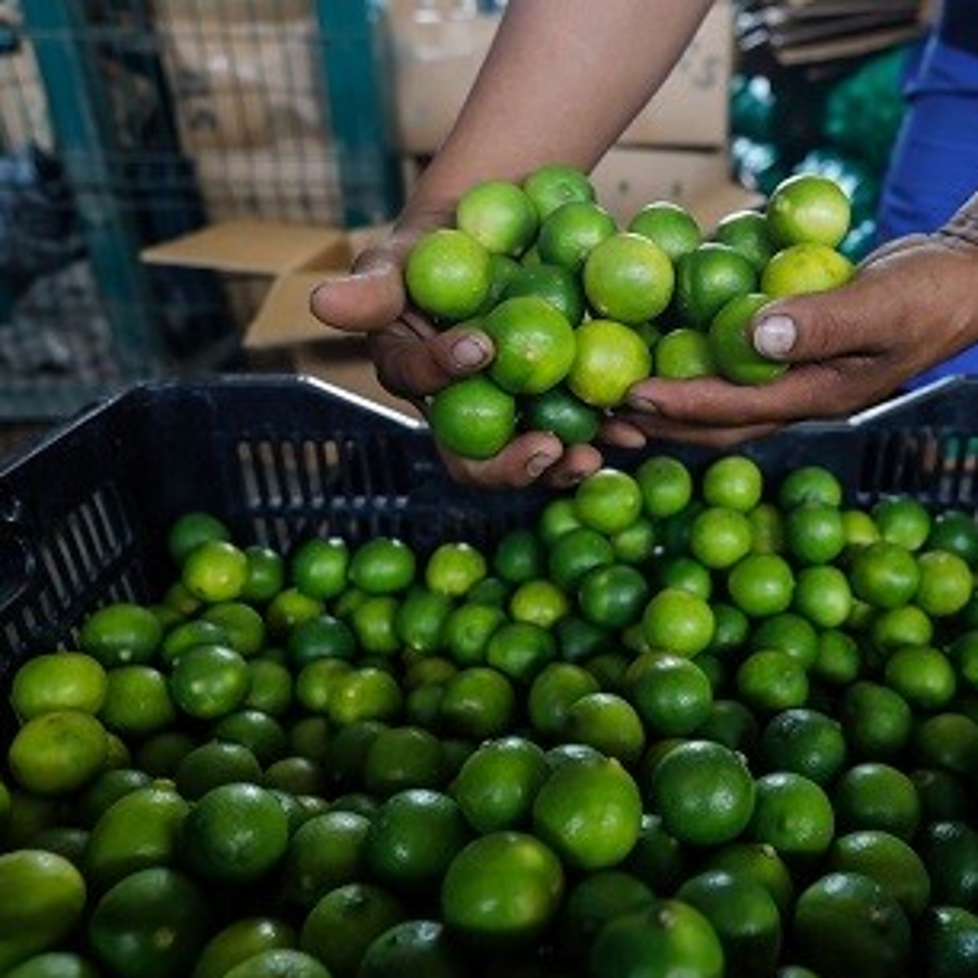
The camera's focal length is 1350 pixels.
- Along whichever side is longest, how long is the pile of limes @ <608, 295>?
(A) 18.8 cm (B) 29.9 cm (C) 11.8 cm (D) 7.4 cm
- (A)
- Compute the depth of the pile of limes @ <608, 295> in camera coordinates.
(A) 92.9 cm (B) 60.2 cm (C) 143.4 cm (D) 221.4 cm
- (B)
